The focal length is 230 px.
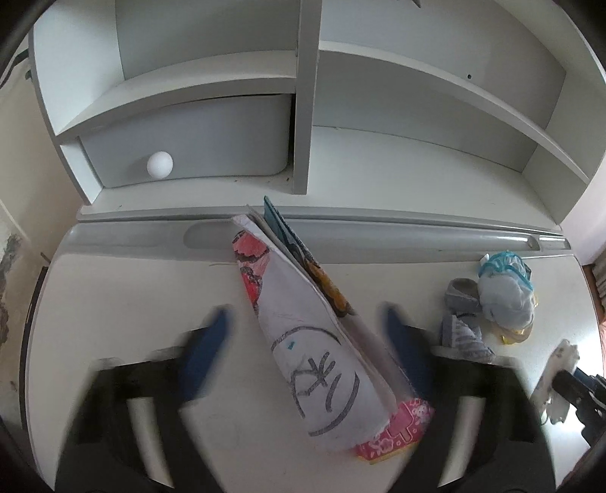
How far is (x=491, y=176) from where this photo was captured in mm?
272

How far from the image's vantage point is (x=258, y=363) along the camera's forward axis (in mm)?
121

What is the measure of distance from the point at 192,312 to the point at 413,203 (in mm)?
212

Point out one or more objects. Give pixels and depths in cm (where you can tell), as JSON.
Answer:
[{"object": "round white knob", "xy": [160, 164], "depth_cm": 16.6}, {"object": "grey pen groove", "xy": [379, 243], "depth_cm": 17.8}, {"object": "black scribble", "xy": [314, 357]}, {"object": "thin picture book", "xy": [322, 281]}, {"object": "pink box", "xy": [394, 429]}]

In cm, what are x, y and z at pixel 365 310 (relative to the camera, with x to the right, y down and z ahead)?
(4.0, 4.2, 14.4)

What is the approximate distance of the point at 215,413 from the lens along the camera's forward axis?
10.0cm

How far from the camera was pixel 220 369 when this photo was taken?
0.116m

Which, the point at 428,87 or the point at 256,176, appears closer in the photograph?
the point at 428,87

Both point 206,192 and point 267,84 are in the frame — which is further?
point 206,192

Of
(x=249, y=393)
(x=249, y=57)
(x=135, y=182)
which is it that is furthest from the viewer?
(x=135, y=182)

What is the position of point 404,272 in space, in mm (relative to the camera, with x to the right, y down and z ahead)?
(75, 19, 163)

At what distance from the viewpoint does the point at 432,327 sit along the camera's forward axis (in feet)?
0.452

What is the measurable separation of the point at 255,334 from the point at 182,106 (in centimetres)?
17.1

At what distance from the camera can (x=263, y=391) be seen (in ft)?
0.366

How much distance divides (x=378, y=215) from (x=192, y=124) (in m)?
0.172

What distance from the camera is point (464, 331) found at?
4.10 inches

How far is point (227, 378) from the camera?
11.4 cm

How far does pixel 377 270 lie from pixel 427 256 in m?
0.051
